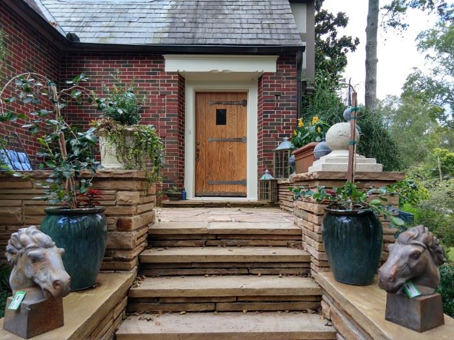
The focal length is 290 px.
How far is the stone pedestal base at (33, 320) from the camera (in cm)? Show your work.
Edges: (3, 318), (64, 318)
Physical span: about 25.9 cm
Span in pixels = 64 - 3 = 61 px
Depth = focal length * physical span / span in pixels = 290 * 25.9 / 61 = 123.1 cm
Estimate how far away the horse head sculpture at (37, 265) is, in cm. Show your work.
Edges: (33, 225), (33, 287)
Physical span: about 27.2 cm
Span in pixels = 287 - 225 = 62 px
Depth = focal length * physical span / span in pixels = 290 * 27.2 / 62 = 127.2 cm
